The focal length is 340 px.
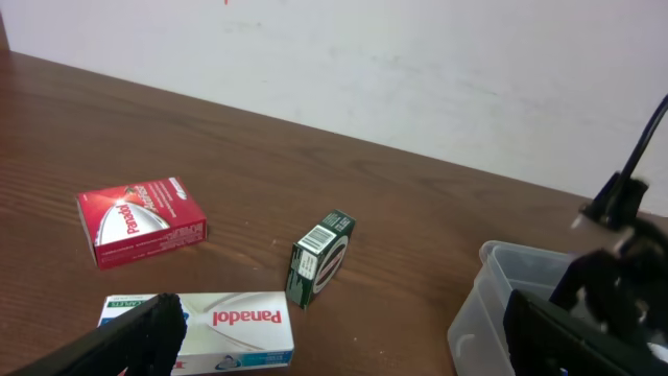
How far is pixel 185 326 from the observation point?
100 millimetres

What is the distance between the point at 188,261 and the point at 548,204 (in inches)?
22.87

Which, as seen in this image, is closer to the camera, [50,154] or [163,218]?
[163,218]

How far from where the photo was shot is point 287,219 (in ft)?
1.251

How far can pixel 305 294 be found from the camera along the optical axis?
0.279 m

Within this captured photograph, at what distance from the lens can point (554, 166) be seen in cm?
62.3

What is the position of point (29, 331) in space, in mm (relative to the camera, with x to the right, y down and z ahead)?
(-202, 94, 221)

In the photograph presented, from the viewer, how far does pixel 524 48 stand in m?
0.521

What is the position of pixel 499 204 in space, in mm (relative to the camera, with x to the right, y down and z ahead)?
(261, 25, 542)

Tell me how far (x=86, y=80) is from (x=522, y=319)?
2.227 feet

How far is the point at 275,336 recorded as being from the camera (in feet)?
0.762

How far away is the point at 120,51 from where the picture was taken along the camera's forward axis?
0.557m

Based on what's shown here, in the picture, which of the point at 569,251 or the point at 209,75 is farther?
the point at 209,75

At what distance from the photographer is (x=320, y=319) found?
284 mm

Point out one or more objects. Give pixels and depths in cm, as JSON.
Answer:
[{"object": "small dark green box", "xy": [320, 258], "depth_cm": 26.1}, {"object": "red Panadol box", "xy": [141, 221], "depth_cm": 28.5}, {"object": "container", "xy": [496, 302], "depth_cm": 23.0}, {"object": "white box", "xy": [225, 325], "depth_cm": 23.0}]

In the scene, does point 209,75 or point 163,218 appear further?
point 209,75

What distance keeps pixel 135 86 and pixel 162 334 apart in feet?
1.992

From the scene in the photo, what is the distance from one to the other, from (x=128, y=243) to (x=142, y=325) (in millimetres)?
232
